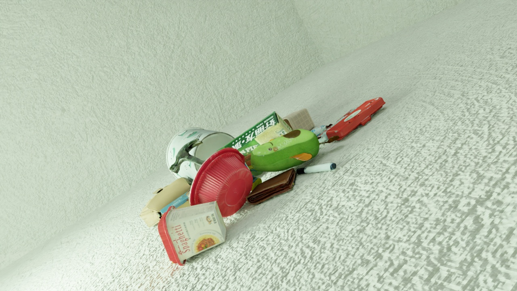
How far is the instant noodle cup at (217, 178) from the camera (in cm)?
91.8
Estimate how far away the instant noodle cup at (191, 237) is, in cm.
82.2
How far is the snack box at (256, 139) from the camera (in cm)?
114.7
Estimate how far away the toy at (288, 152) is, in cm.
99.2
